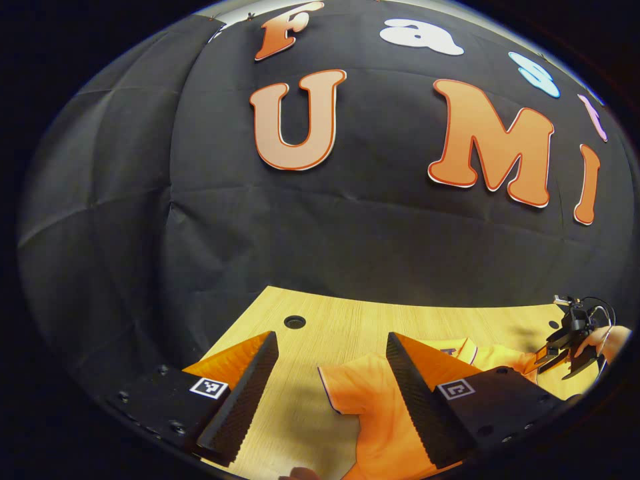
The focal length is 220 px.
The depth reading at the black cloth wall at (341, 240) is 541 mm.
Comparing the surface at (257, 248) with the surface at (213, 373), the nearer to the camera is the surface at (213, 373).
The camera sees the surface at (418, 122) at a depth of 370 mm.
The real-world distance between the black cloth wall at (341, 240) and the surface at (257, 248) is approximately 247 mm.
